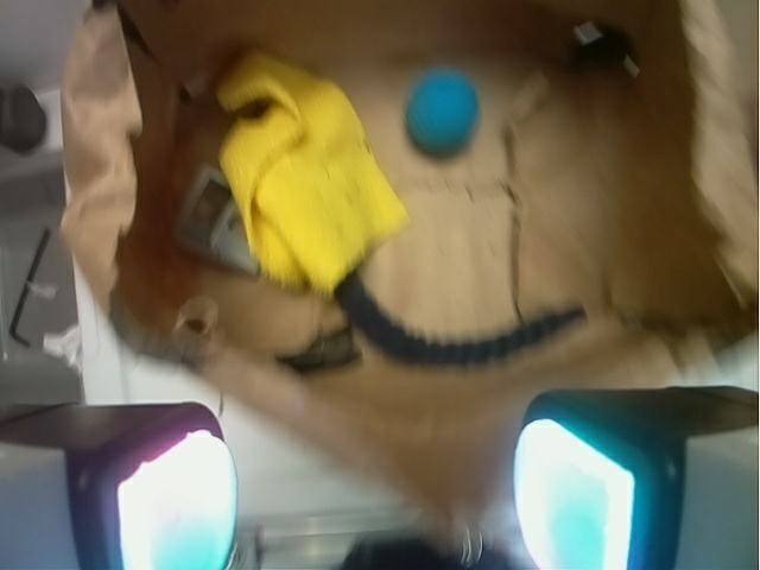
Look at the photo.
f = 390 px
Input: Planning a pinch grasp: is the blue ball narrower than the 0.95 inches finger gap? Return a boolean.
Output: False
Input: What's the camera depth reading for the blue ball? Measure in inches. Number only.
Output: 8.7
Input: What's the straight distance from the crumpled yellow cloth near (x=303, y=178) over to the blue ball near (x=442, y=109)? Measure in inches. Number only.
Output: 3.5
